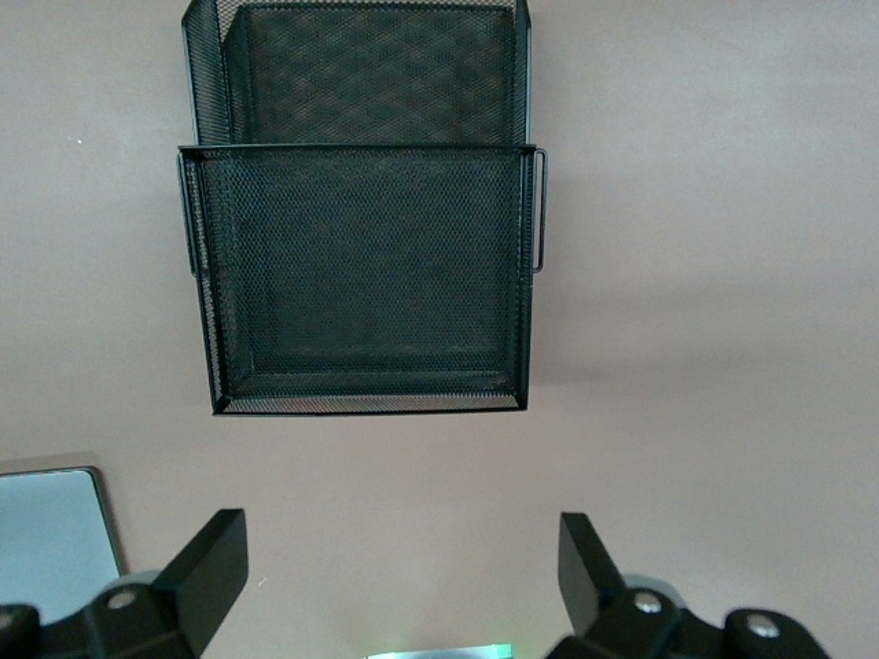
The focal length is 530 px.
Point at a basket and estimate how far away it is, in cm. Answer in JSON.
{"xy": [364, 271], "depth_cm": 51.8}
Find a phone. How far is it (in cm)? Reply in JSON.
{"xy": [59, 545], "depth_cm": 59.5}
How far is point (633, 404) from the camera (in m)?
0.582
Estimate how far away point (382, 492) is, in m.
0.599
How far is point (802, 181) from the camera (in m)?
0.528
